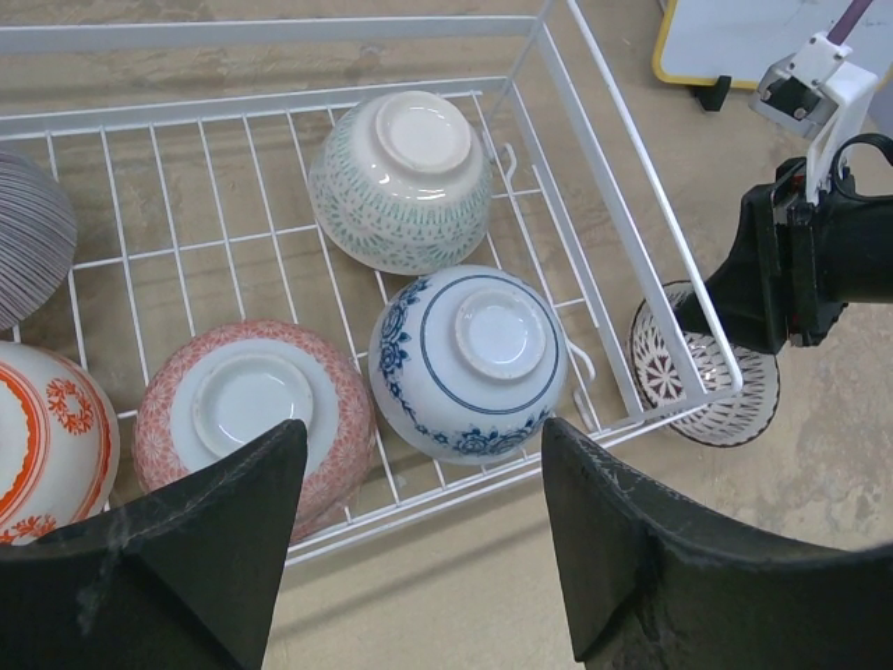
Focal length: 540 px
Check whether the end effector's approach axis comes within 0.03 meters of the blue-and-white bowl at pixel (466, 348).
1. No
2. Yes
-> 1
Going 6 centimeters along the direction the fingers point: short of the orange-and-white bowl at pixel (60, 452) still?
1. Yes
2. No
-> 2
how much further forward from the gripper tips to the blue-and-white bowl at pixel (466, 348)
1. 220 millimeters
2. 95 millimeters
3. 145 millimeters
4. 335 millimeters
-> 2
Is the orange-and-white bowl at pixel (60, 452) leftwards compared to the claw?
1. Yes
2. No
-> 1
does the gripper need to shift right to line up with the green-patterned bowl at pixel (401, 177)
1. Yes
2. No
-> 2
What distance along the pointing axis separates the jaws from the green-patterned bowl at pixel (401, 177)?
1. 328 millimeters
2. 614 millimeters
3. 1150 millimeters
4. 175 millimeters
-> 4
